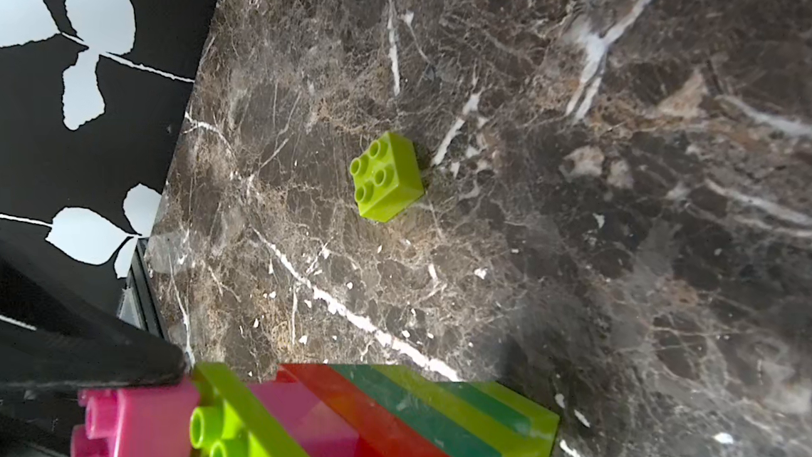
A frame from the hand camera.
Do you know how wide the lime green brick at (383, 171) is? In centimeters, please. 3.5 cm
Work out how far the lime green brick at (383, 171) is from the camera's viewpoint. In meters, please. 0.242 m
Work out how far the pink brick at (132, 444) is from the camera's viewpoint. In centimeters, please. 12.0 cm
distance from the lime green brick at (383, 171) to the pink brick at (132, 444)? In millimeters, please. 166 mm
